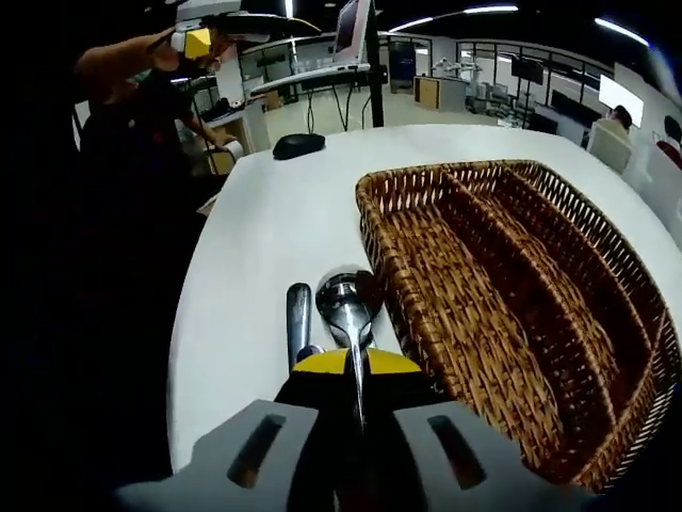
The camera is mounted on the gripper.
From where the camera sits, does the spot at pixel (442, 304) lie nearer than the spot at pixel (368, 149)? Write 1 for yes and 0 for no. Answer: 1
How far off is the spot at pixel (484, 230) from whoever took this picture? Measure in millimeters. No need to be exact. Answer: 149 millimetres.
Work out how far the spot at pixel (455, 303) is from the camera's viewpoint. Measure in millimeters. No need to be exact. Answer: 142 millimetres.
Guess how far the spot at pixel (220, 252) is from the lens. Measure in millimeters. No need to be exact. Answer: 212 millimetres.
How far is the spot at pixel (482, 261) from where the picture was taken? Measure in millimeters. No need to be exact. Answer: 157 millimetres.
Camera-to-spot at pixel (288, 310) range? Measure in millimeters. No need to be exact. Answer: 154 millimetres.
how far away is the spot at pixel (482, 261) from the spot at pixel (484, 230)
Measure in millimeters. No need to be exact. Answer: 25 millimetres.
